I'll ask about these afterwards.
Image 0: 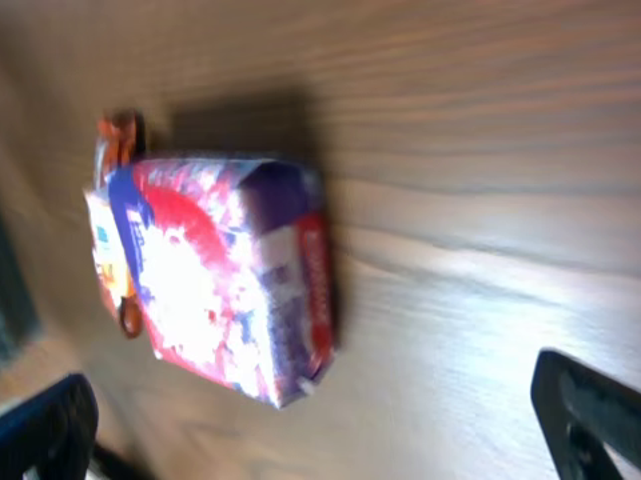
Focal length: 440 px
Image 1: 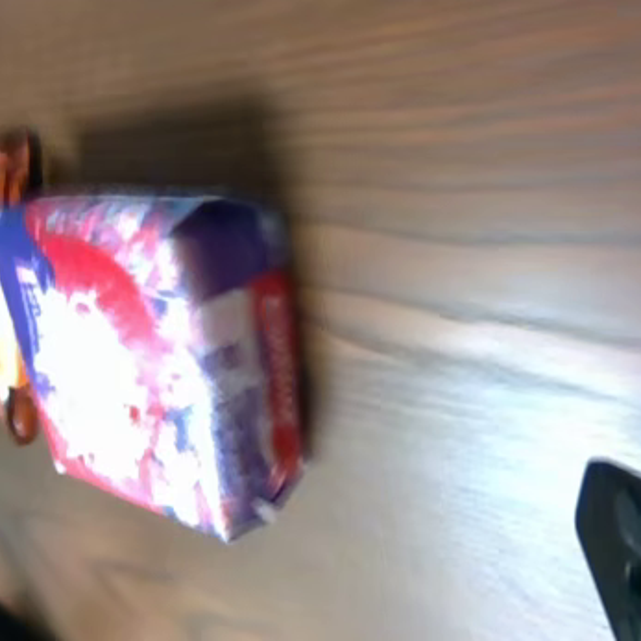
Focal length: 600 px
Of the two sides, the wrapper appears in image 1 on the left.
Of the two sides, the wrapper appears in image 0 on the left.
